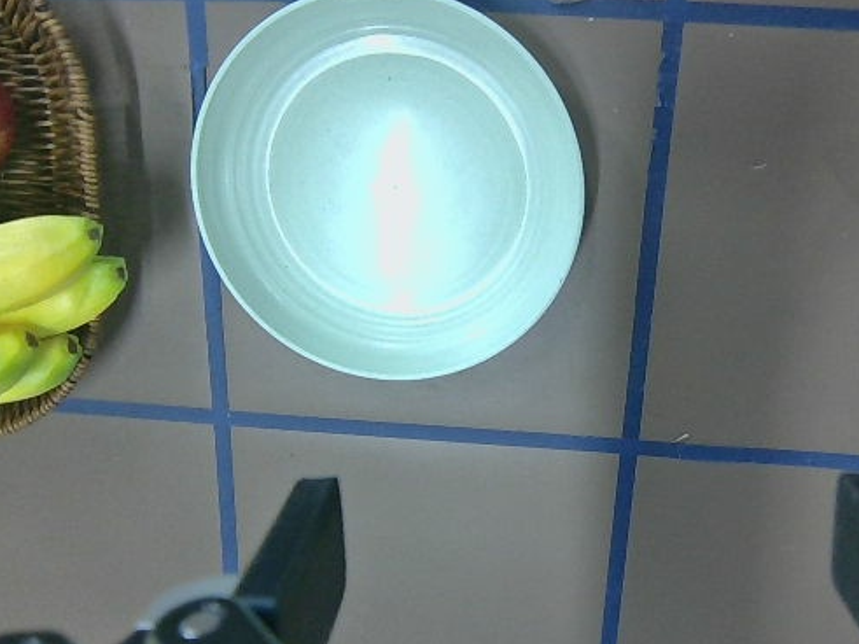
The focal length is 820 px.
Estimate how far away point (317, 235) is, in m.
0.438
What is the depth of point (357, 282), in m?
0.445
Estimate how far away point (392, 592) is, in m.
0.514
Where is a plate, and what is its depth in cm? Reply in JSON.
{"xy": [387, 177], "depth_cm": 42.7}
